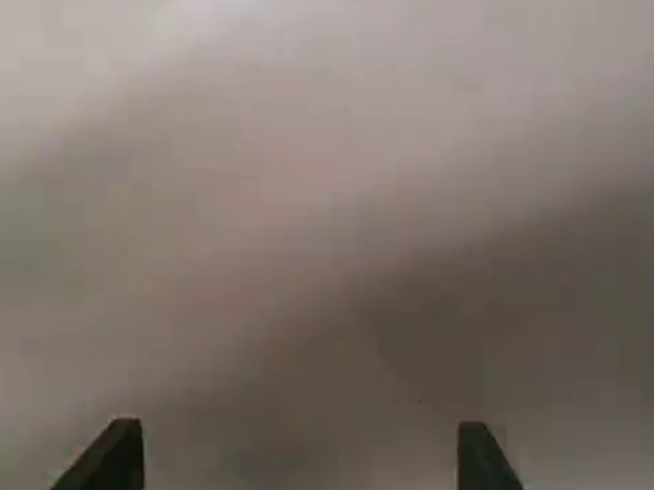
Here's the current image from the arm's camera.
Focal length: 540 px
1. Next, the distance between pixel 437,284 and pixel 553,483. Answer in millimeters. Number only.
144
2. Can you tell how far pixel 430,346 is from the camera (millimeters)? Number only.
312
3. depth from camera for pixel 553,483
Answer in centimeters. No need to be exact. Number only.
32
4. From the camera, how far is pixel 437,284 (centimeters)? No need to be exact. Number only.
30
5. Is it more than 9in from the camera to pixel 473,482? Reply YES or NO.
NO.
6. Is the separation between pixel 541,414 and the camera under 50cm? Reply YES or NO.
YES.
